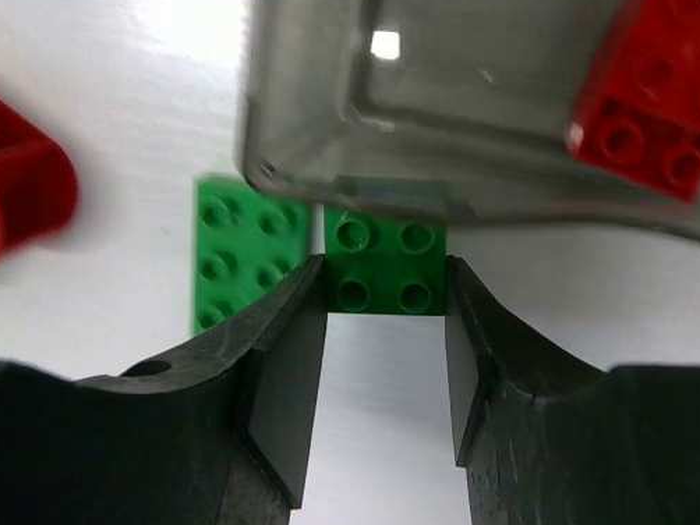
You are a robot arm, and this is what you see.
As a shutter curtain closes across the frame starting from the right, which is hidden last, the small green brick @ x=384, y=268 or the red brick @ x=695, y=38?
a: the red brick
b: the small green brick
Answer: b
Were the photo printed and hung upside down on a wall, which of the small green brick @ x=384, y=268 or the red brick @ x=695, y=38 would be seen nearer the floor?
a: the small green brick
b: the red brick
Answer: b
Which is safer from a crop that removes the top part of the photo, the red brick @ x=695, y=38 or the small green brick @ x=384, y=268?
a: the small green brick
b: the red brick
Answer: a
If this photo were cropped to just its right half, would most of the green plate @ x=244, y=256 survive the crop?
a: yes
b: no
Answer: b
